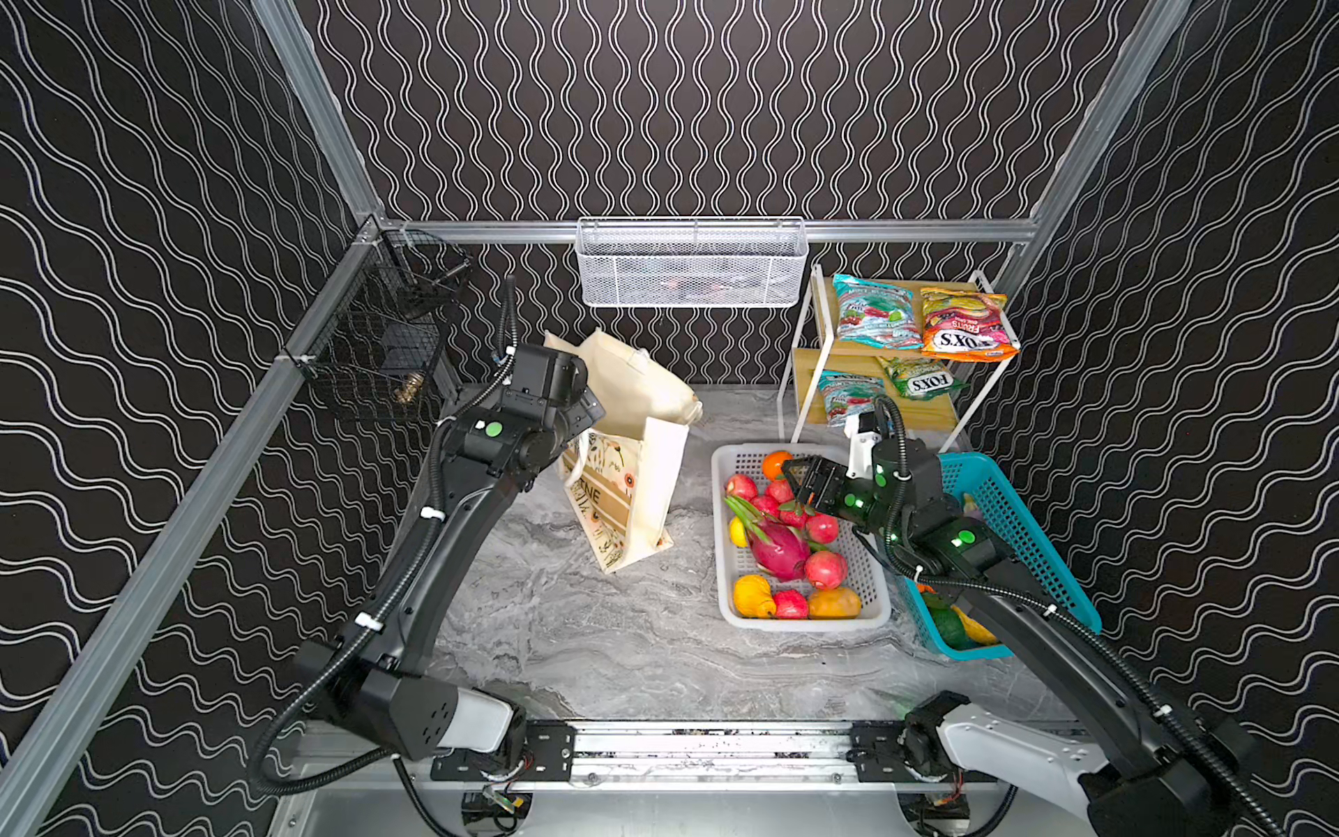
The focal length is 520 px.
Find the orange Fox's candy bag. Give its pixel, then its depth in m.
(959, 325), 0.801 m
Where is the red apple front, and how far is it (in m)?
(787, 604), 0.833 m
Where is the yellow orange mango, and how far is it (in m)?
(841, 602), 0.843 m
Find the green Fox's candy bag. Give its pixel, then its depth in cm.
(916, 379), 97.8 cm
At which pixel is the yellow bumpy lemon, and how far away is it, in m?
(752, 596), 0.844 m
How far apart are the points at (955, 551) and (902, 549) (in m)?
0.05
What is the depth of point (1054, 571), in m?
0.84
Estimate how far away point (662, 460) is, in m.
0.83
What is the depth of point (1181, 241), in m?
0.68
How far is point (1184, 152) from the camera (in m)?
0.68
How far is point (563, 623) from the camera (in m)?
0.88
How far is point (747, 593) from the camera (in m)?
0.85
